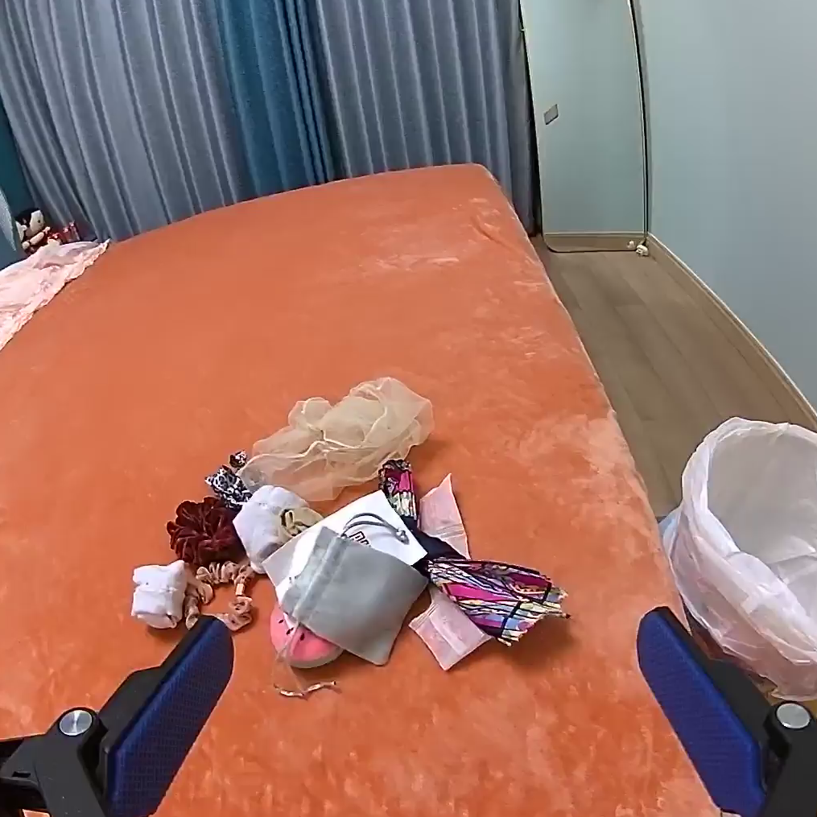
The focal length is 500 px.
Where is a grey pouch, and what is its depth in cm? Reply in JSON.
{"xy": [356, 594], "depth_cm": 33.2}
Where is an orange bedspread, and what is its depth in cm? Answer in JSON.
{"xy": [517, 802], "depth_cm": 25.6}
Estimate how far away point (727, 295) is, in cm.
139.5
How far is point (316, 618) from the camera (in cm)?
32.0
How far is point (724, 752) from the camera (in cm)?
6.7
